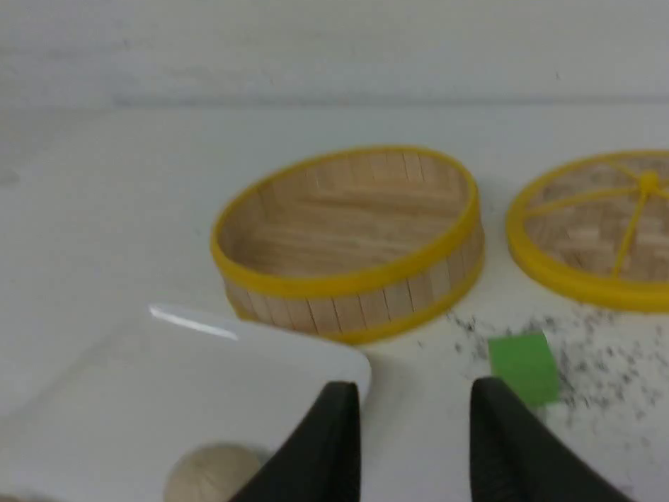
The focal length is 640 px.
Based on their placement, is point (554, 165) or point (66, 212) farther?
point (66, 212)

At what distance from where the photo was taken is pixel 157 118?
1015mm

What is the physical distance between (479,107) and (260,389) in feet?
1.614

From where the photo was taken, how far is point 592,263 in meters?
0.458

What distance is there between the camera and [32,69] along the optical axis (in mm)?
1165

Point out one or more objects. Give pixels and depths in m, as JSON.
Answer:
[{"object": "green cube", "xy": [523, 367], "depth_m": 0.373}, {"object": "flat woven lid", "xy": [655, 229], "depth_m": 0.460}, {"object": "steamer basket", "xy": [350, 243], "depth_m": 0.545}, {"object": "off-white steamed bun", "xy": [209, 472], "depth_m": 0.346}, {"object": "white plate", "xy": [201, 384], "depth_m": 0.467}]

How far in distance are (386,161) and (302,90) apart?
35.7 cm

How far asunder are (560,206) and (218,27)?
59.8 cm

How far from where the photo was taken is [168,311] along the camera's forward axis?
1.731 feet

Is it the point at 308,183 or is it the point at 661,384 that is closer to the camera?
the point at 661,384

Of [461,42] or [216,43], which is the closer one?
[461,42]

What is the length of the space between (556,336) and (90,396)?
33.5 cm

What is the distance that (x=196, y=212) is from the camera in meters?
0.715

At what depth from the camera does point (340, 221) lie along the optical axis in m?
0.582

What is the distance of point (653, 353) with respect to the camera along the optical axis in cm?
40.0

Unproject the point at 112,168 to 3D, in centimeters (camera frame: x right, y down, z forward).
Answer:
(-29.0, -10.8, 87.7)

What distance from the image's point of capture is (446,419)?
0.394m

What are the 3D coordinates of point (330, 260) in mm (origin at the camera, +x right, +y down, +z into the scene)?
(-3, 8, 531)
